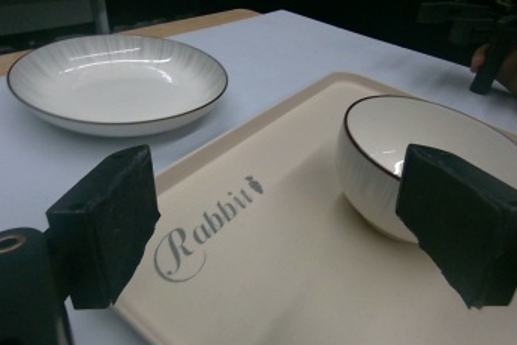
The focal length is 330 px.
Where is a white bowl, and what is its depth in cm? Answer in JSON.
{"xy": [110, 86], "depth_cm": 31.4}
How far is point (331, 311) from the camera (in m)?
0.172
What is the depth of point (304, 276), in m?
0.186
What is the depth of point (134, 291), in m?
0.165
